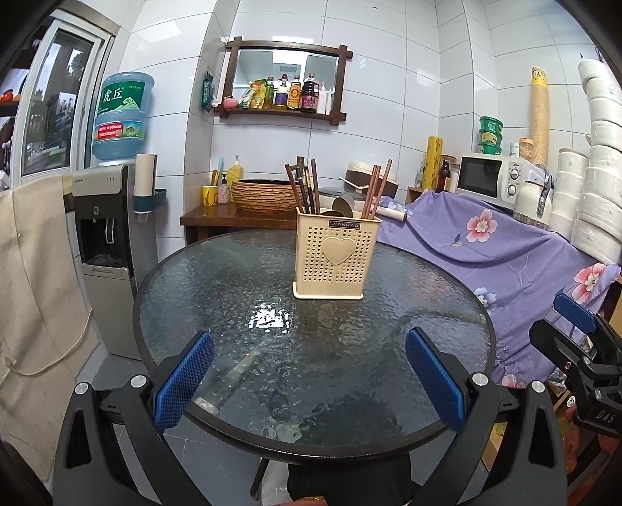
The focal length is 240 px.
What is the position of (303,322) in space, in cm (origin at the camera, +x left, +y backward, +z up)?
(1.2, -36.6, -9.6)

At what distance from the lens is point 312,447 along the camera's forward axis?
17.3 cm

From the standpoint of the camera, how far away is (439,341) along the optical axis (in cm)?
33.9

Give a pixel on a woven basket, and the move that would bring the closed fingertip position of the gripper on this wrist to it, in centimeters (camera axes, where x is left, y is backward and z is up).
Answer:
(264, 195), offset (19.5, -84.7, 31.9)

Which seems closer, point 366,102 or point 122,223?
point 122,223

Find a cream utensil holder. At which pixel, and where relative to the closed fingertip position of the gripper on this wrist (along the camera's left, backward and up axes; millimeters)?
[336,259], offset (-45, -278, 39)

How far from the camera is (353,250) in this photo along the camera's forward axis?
405mm

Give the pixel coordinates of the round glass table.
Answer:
(218, 280)

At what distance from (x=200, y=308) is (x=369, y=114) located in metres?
1.456

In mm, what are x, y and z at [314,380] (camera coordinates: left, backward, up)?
(-4, -260, -141)

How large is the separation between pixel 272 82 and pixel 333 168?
2.159 ft

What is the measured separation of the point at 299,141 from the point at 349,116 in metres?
0.355

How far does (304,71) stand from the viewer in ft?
3.660

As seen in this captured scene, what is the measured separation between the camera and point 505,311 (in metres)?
0.590

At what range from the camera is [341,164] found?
4.514ft

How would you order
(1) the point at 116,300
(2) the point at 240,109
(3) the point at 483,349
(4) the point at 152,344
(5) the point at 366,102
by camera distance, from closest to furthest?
(4) the point at 152,344
(3) the point at 483,349
(1) the point at 116,300
(2) the point at 240,109
(5) the point at 366,102

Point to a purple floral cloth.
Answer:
[505,253]

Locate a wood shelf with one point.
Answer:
[280, 112]

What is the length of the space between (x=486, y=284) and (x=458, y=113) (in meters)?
1.145

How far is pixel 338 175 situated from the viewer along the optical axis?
1400 mm

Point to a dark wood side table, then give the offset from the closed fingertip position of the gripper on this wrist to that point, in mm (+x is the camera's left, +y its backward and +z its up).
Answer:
(218, 216), offset (403, -843, 232)

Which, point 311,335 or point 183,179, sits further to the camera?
point 183,179

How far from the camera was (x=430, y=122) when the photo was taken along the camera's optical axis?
51.34 inches
